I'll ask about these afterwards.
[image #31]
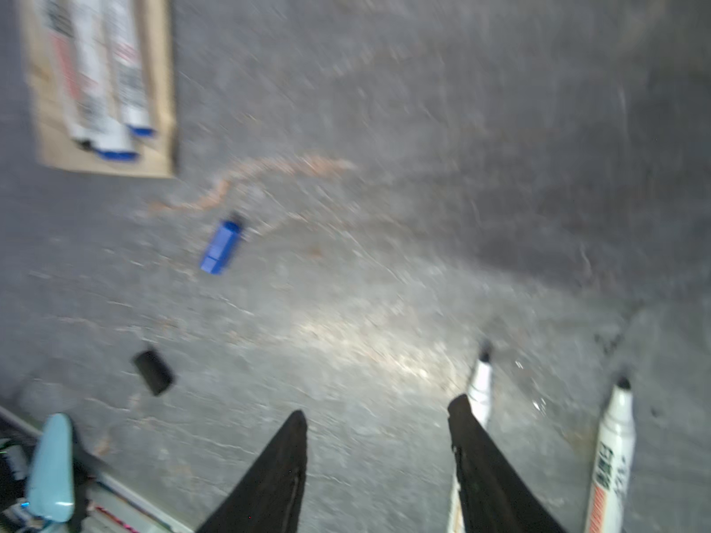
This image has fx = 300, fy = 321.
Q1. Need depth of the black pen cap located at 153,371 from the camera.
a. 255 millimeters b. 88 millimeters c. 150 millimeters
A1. a

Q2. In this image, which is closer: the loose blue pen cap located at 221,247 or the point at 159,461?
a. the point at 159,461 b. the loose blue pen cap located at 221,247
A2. b

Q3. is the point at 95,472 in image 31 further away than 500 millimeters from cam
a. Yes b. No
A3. b

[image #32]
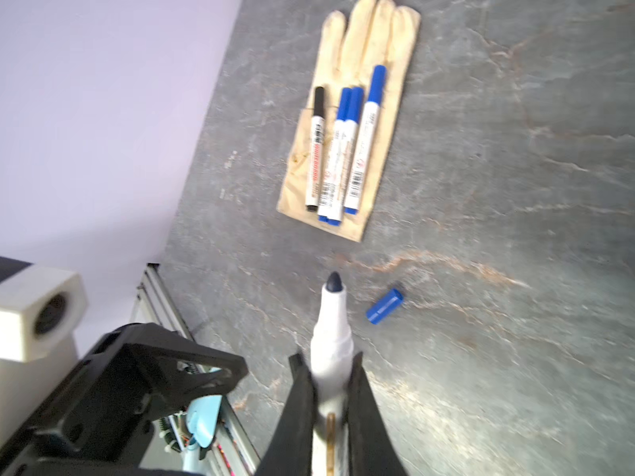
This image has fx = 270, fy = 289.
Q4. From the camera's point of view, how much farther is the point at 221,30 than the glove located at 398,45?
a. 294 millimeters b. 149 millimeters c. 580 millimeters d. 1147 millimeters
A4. a

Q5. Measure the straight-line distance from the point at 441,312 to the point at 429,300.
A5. 12 millimeters

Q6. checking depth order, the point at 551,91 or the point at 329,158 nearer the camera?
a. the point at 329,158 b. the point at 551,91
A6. b

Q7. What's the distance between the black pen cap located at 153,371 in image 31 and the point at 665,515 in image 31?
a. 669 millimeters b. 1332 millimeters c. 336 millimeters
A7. c

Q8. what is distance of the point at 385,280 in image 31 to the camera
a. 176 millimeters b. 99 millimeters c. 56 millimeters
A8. a

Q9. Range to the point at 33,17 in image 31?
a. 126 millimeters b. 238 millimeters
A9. b

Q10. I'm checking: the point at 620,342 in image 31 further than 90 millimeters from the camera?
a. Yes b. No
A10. a

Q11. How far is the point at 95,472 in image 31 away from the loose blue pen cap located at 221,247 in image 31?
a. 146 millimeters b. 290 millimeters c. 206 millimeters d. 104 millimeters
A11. b

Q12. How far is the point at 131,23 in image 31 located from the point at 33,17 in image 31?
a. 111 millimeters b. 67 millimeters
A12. a

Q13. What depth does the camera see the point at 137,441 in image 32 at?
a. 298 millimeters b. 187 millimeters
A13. b

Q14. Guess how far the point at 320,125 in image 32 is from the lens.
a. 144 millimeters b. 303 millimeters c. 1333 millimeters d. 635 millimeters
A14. b

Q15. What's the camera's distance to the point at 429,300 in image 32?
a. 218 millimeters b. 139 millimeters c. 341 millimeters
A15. a

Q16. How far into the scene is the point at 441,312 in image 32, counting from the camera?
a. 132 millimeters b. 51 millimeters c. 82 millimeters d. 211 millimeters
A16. d

